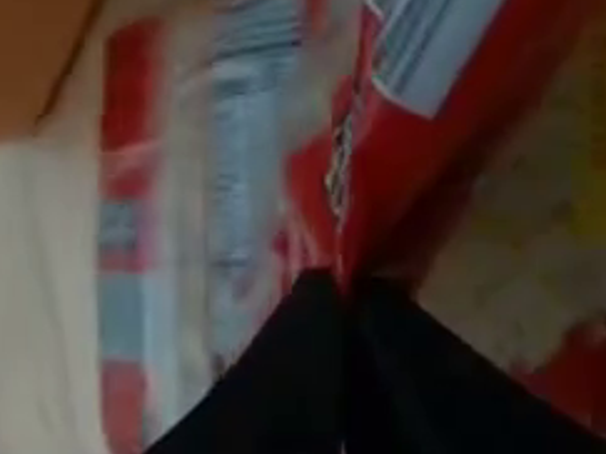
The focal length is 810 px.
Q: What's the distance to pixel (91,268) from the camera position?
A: It's 0.313 metres away.
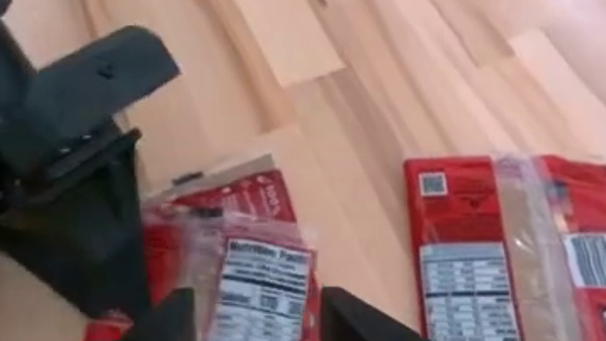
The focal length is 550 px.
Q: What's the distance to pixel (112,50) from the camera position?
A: It's 0.169 metres away.
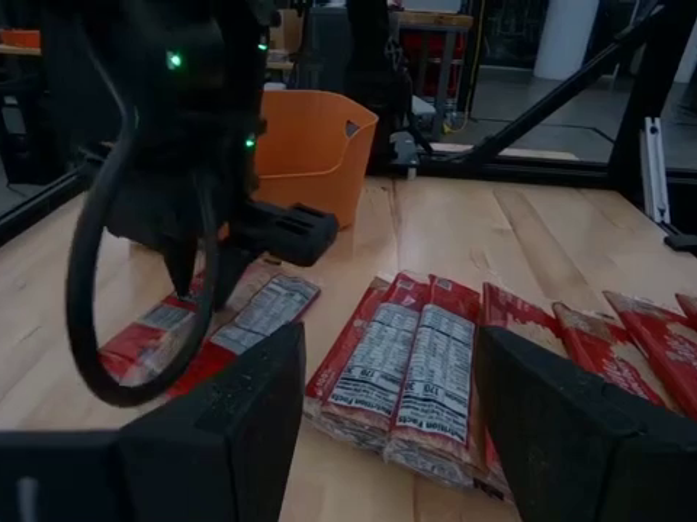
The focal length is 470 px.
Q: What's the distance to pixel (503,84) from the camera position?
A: It's 4.910 metres away.
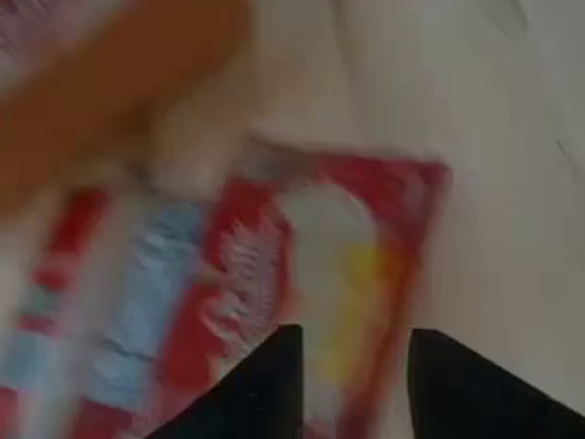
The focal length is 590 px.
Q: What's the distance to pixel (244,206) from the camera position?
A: It's 0.288 metres away.
